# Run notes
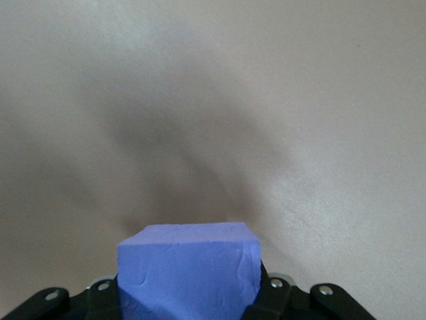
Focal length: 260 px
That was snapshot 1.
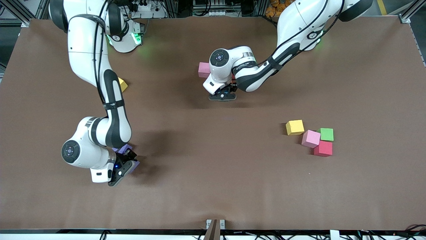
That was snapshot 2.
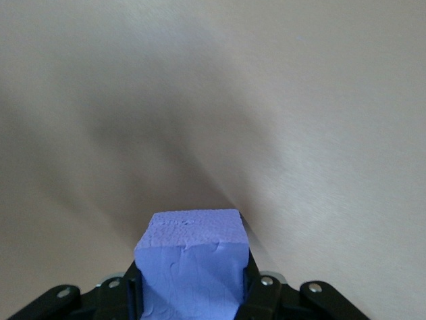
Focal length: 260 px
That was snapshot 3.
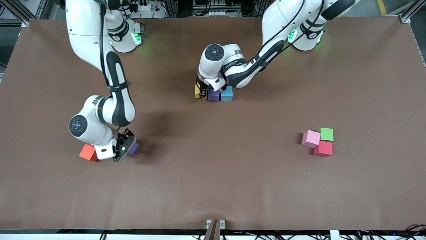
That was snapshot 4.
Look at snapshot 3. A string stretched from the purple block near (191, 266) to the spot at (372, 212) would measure 132 millimeters.
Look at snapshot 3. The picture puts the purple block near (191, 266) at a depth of 123 millimeters.
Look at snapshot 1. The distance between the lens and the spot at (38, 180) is 218 millimeters.
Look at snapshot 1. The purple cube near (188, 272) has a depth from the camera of 105 millimeters.
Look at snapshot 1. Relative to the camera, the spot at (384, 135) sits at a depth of 186 millimeters.
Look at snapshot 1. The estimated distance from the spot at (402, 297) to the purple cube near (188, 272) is 178 millimeters.
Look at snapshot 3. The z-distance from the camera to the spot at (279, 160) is 181 millimeters.
